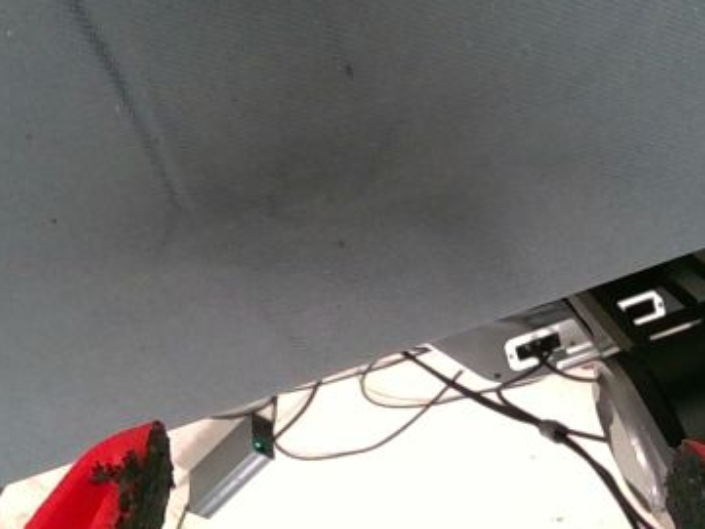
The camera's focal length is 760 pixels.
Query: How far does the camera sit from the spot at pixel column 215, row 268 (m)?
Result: 0.191
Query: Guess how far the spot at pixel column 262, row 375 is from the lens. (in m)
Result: 0.213
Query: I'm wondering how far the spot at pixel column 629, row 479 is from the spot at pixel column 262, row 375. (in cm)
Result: 43.5
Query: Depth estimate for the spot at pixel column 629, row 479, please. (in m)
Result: 0.559
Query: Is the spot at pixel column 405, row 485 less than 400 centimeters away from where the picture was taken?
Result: yes
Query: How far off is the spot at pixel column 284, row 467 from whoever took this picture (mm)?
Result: 1475
